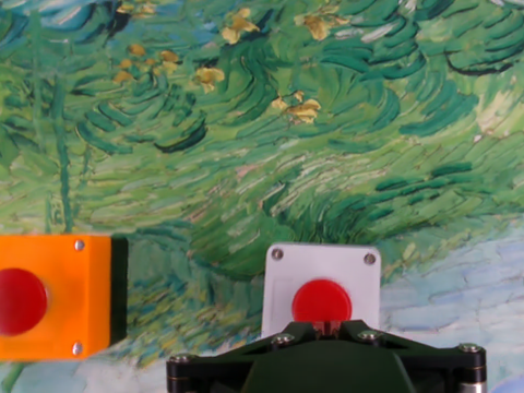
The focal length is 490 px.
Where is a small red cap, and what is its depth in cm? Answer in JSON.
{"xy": [11, 295], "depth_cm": 28.7}
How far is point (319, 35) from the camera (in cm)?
38.9
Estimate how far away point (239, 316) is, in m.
0.371
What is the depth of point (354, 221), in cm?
37.8
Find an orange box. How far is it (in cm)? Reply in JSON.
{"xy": [69, 263], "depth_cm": 30.9}
